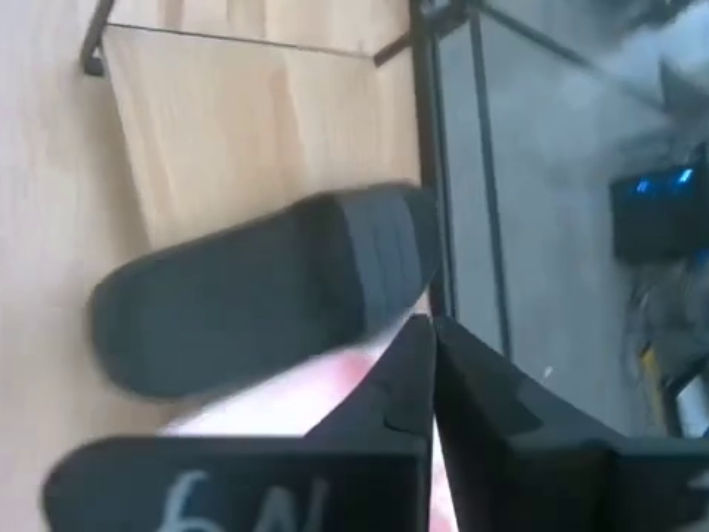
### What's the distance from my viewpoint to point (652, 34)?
Looks like 264 centimetres.

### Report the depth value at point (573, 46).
210 centimetres from the camera.

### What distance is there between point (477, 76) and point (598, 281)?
~105 centimetres

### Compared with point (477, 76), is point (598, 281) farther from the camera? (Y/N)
Y.

